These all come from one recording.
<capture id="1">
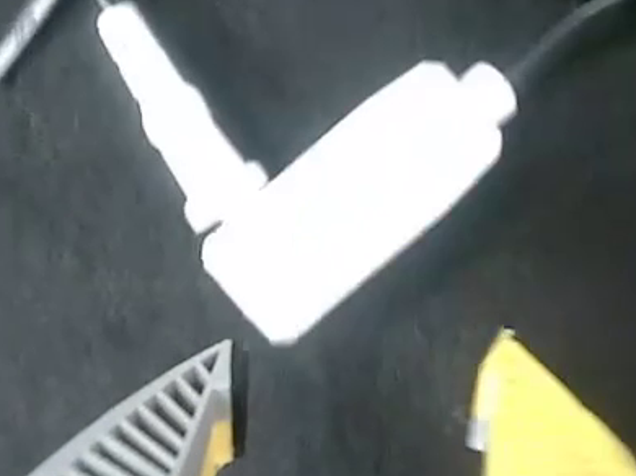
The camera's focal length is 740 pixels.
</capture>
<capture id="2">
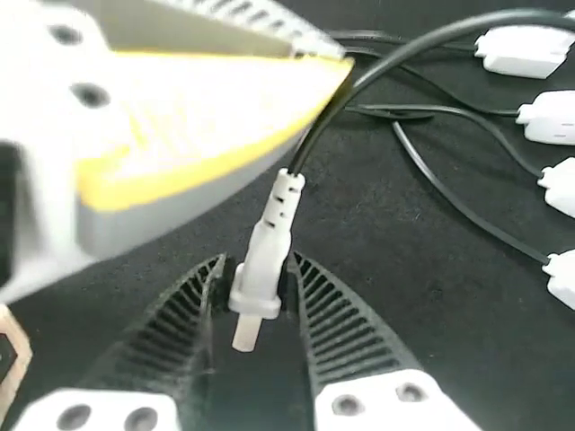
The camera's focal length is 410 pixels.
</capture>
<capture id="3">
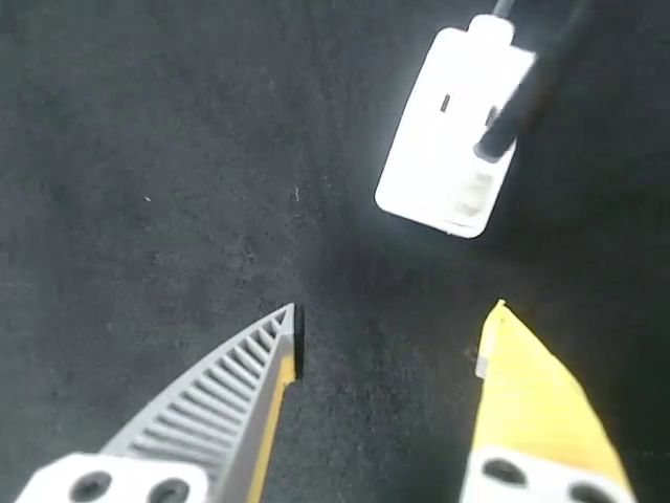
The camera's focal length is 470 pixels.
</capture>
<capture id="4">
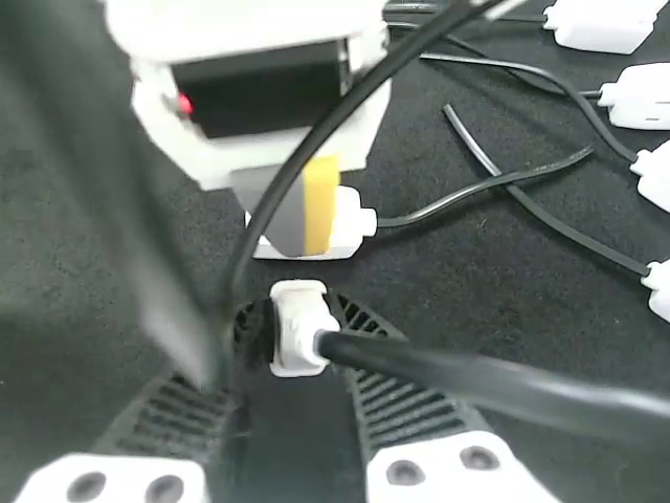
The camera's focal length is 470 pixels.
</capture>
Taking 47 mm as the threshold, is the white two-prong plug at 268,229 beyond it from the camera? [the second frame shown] Yes.
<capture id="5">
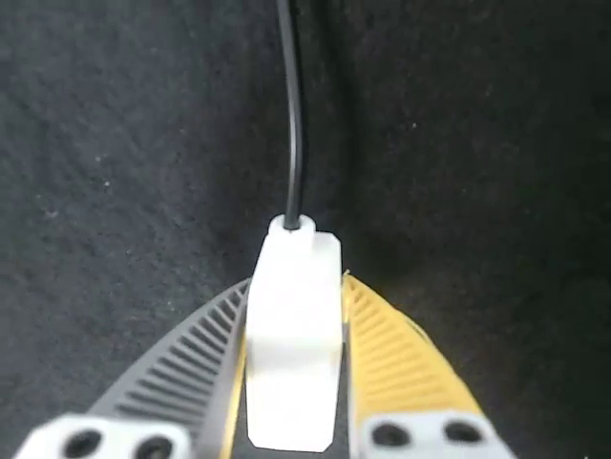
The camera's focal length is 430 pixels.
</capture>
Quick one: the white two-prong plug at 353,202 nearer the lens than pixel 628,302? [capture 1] Yes.
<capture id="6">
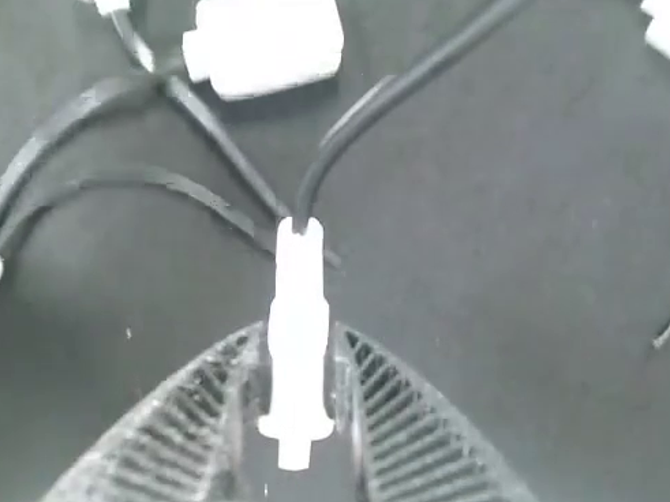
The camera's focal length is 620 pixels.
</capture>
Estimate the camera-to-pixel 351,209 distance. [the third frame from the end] Around 201 mm.
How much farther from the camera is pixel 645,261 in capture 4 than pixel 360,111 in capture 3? 86 mm.
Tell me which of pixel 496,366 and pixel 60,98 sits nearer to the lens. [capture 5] Pixel 60,98.
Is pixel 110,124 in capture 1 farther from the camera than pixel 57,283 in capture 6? No.
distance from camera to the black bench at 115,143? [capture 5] Around 107 mm.
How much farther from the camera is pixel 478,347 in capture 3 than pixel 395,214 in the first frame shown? 25 mm.
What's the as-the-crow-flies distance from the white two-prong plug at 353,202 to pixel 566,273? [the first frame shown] Around 52 mm.
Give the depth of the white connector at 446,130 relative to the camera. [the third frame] Around 121 mm.
